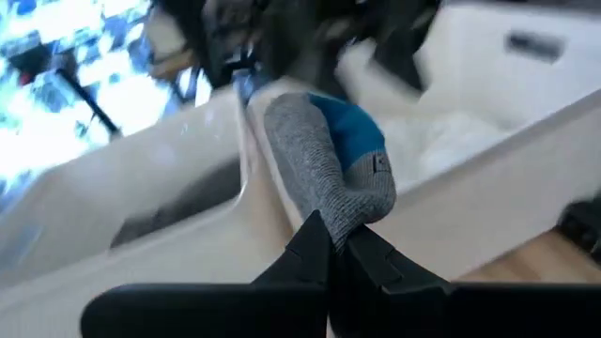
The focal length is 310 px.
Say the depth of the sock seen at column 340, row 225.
8.8 cm
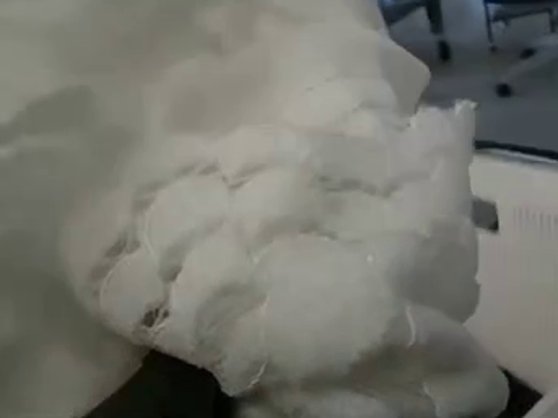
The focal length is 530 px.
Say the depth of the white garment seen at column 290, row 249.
7.1 cm
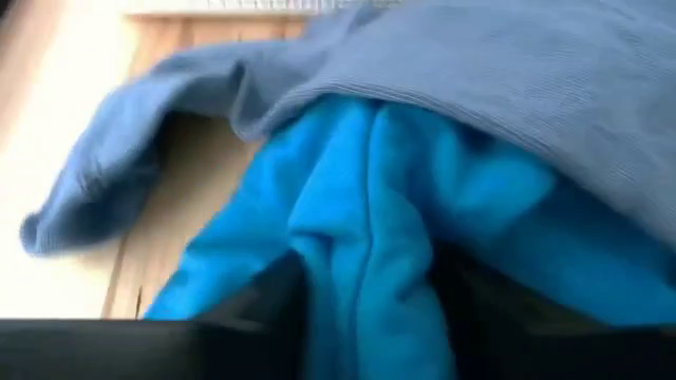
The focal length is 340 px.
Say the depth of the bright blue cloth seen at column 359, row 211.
8.1 cm
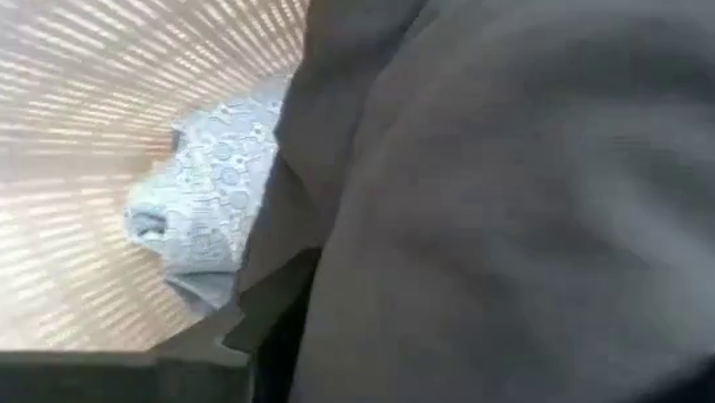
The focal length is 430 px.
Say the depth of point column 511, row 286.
5.7 cm
